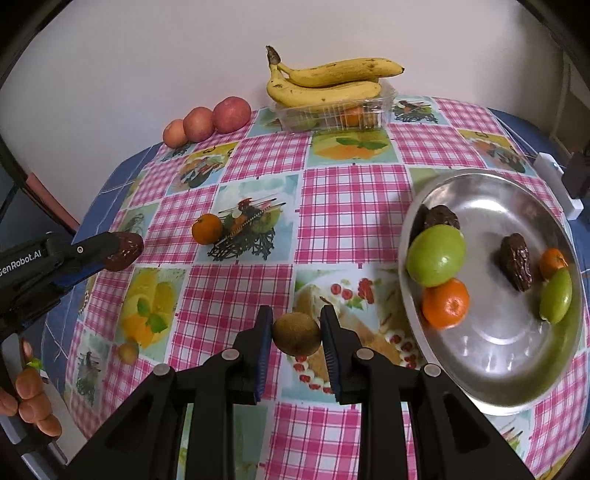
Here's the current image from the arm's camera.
Question: Does the camera see the point at (x=365, y=221) at a greater distance than the point at (x=216, y=364)?
(A) No
(B) Yes
Answer: B

Question: Tell me the distance from the viewpoint to the point at (x=312, y=230).
(A) 22.5 centimetres
(B) 12.6 centimetres
Answer: A

Question: Camera-to-point at (x=290, y=360) range?
(A) 28.7 centimetres
(B) 9.8 centimetres
(C) 16.8 centimetres
Answer: C

